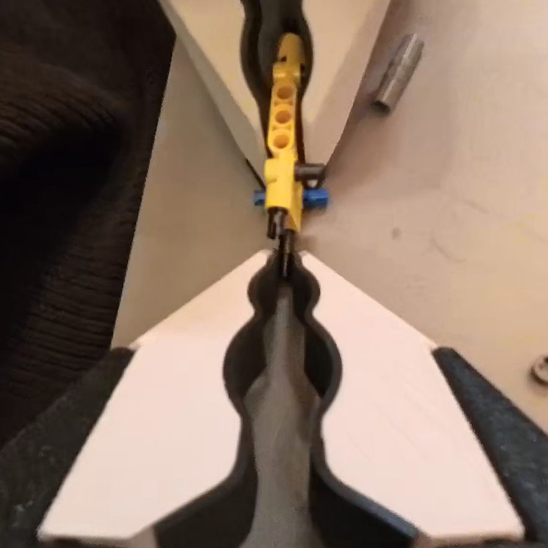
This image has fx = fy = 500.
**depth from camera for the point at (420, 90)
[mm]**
The point at (420, 90) lies at roughly 158 mm from the camera.

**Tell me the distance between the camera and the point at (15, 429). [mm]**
The point at (15, 429) sits 211 mm from the camera.

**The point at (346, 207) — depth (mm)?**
The point at (346, 207) has a depth from the camera of 156 mm.

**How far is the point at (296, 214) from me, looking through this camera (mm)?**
Along the camera's viewing axis, the point at (296, 214) is 151 mm out.

